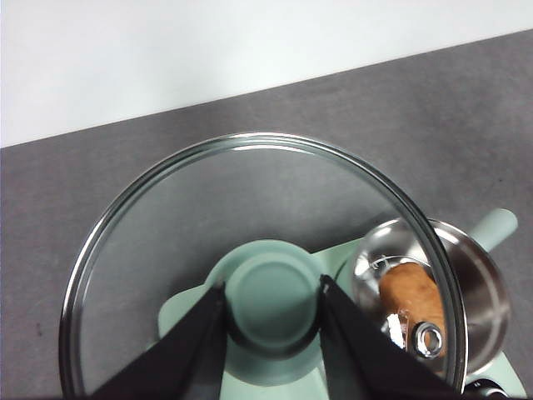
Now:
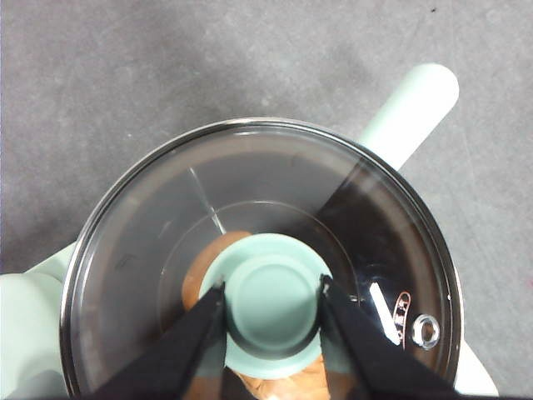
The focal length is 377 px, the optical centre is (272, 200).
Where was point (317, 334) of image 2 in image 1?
moved
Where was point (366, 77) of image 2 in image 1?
[457, 208]
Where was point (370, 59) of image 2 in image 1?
[460, 199]
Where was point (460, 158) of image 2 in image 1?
[511, 268]
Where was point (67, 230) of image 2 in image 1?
hidden
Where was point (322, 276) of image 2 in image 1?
on the gripper
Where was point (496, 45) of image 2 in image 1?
out of view
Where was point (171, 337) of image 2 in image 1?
on the gripper
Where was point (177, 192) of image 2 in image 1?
[393, 238]
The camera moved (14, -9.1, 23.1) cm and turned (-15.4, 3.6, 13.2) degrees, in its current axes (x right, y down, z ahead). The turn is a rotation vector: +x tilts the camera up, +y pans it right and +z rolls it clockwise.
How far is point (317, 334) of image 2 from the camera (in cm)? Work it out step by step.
Match in image 1: it moved, so can't triangulate
Estimated depth ≈ 11.6 cm
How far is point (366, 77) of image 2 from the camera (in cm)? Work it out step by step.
Match in image 1: (457, 208)
Lens distortion: small
With the camera's turn undone = (457, 208) rotated by (15.4, -3.6, -13.2) degrees = (421, 66)
Parallax in x = 421 - 366 = 55 px
Pixels from centre = 421 - 272 = 149 px
Depth = (focal length · move right - pixels from centre · move ahead) / parallax = (377 · 14 - 149 · 23.1) / 55 = (5278 - 3441.9) / 55 = 1836.1 / 55 = 33.4 cm
